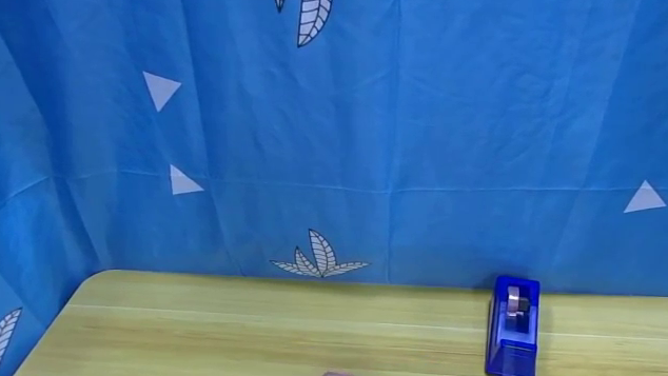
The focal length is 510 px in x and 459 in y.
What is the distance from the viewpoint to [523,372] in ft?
2.021

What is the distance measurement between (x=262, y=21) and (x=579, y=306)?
0.634 meters

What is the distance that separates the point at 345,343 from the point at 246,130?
1.165 ft

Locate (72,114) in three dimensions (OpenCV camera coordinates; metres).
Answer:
(-0.343, -0.106, 0.692)

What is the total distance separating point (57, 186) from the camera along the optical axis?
2.462 feet

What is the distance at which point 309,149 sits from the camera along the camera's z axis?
0.651m

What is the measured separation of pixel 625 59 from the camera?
1.840ft

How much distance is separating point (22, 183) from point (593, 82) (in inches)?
29.07

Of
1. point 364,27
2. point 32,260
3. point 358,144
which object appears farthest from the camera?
point 32,260

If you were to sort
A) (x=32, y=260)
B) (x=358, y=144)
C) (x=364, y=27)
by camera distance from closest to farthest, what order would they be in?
(x=364, y=27) < (x=358, y=144) < (x=32, y=260)

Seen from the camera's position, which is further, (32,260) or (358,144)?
(32,260)

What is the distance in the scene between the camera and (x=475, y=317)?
750mm

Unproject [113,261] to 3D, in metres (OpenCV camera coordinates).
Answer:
(-0.366, 0.135, 0.843)

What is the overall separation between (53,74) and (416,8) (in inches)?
17.68

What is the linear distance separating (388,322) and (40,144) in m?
0.564

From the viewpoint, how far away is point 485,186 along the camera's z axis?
659 mm

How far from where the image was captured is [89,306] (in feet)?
2.552

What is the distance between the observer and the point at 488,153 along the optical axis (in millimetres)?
634

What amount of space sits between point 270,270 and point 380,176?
265 millimetres

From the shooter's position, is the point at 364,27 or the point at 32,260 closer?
the point at 364,27

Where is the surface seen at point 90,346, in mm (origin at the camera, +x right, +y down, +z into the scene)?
(-348, 252, 711)

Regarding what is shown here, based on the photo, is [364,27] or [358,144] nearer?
[364,27]

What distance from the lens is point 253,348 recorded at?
0.708 m
